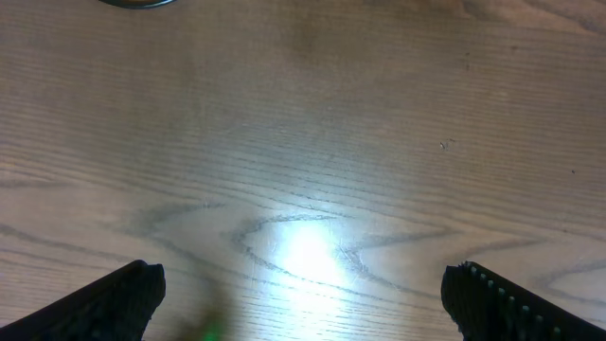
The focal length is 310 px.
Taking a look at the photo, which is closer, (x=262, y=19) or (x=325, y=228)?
(x=262, y=19)

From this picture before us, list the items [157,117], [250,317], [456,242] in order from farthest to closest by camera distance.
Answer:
[250,317]
[456,242]
[157,117]

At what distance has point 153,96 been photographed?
0.854 feet

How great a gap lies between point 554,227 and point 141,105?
390 mm

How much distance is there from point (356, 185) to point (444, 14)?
15.4 cm

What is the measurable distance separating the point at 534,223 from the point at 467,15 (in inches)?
7.72

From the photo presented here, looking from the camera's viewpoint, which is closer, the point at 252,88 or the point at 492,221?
the point at 252,88

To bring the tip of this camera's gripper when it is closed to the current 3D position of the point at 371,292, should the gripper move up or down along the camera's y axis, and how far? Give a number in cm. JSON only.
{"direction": "down", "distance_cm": 8.8}

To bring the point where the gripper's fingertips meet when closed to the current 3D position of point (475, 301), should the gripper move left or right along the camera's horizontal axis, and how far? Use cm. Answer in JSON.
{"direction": "right", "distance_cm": 4.6}

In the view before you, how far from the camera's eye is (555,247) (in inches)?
11.42

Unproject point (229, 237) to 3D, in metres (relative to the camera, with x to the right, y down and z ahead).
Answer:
(-0.072, 0.063, 0.295)

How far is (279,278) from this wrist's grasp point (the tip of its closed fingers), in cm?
22.5

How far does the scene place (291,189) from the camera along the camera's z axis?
0.280 metres

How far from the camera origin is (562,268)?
296mm

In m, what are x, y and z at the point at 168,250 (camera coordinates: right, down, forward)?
(-0.134, 0.078, 0.300)

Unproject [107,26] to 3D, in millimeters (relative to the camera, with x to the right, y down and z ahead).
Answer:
(-160, -117, 246)

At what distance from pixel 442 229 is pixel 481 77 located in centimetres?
13.8

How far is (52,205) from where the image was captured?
290mm

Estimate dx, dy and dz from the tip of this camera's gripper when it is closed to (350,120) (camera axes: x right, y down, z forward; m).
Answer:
(0.040, -0.077, 0.167)

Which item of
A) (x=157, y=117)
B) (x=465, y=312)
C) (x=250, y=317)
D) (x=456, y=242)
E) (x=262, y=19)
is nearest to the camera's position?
(x=465, y=312)

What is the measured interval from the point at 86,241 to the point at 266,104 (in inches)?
8.83

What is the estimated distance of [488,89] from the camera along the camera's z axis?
0.252 metres

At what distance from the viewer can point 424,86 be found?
0.831ft

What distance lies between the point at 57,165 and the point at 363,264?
0.985 feet

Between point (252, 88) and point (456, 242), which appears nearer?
point (252, 88)

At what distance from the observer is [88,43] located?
25.0 cm

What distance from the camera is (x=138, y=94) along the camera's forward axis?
0.853ft
